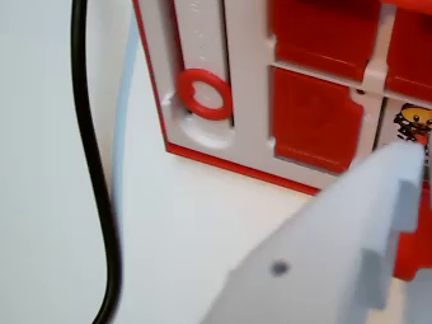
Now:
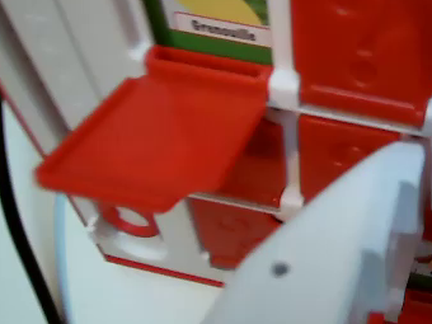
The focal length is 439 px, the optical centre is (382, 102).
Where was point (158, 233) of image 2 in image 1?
[229, 114]
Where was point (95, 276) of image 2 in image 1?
[153, 170]
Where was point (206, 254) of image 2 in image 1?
[273, 141]
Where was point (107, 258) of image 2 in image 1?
[169, 148]
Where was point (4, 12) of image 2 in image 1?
out of view
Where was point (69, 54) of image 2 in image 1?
out of view
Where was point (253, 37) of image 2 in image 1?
out of view
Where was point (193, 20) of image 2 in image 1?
out of view
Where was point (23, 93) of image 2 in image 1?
out of view
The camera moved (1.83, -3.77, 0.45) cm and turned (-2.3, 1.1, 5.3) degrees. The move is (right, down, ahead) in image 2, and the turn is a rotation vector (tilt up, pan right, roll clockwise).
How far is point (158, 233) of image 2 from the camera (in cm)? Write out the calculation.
Same point in image 1: (229, 114)
Lens distortion: small
With the camera's turn undone = (229, 114) rotated by (2.3, -1.1, -5.3) degrees = (221, 111)
Parallax in y = 111 − 233 = -122 px
Pixels from centre = 111 − 102 = 9 px
Depth = (focal length × move down − pixels from centre × move ahead) / parallax = (439 × (-3.77) − 9 × 0.45) / (-122) = (-1655.03 − 4.05) / (-122) = -1659.08 / (-122) = 13.6 cm
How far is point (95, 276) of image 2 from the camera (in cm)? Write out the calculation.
Same point in image 1: (153, 170)
Lens distortion: small
With the camera's turn undone = (153, 170) rotated by (2.3, -1.1, -5.3) degrees = (150, 174)
Parallax in y = 174 − 276 = -102 px
Pixels from centre = 174 − 102 = 72 px
Depth = (focal length × move down − pixels from centre × move ahead) / parallax = (439 × (-3.77) − 72 × 0.45) / (-102) = (-1655.03 − 32.4) / (-102) = -1687.43 / (-102) = 16.5 cm
